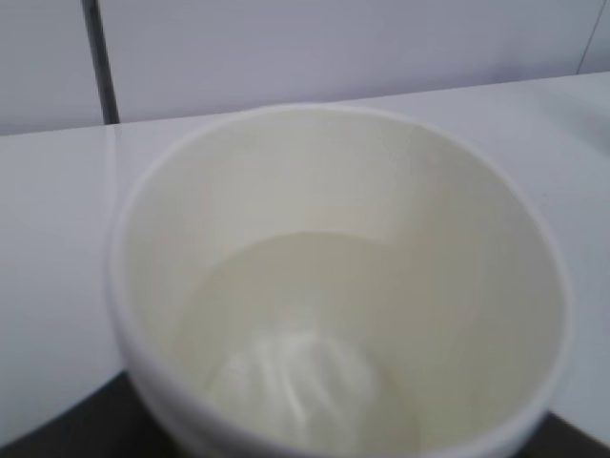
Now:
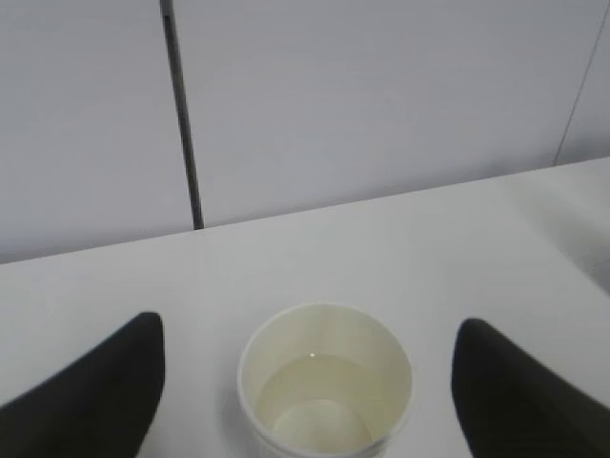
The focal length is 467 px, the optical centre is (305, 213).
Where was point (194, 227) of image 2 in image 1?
[105, 122]
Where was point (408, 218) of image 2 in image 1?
[406, 117]
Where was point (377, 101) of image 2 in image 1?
out of view
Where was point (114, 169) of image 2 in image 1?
out of view
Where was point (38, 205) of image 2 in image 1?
out of view
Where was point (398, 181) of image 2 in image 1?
[389, 79]
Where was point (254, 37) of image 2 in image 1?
out of view
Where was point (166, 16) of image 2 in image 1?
out of view
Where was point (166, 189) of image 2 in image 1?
[51, 51]
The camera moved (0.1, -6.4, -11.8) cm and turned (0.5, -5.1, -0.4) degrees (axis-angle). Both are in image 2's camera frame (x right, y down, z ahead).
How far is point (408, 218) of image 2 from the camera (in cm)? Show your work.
In image 1: (406, 117)
Lens distortion: small
Without the rotation = (406, 117) rotated by (-0.5, 5.1, 0.4) degrees = (451, 120)
Parallax in y = 120 - 218 = -98 px
Pixels from centre = 120 - 213 = -93 px
Depth = (focal length · move down - pixels from centre · move ahead) / parallax = (467 · (-6.4) - (-93) · (-11.8)) / (-98) = (-2988.8 - 1097.4) / (-98) = -4086.2 / (-98) = 41.7 cm
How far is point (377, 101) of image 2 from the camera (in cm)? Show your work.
In image 1: out of view, so can't triangulate
Estimated depth ≈ 40.1 cm
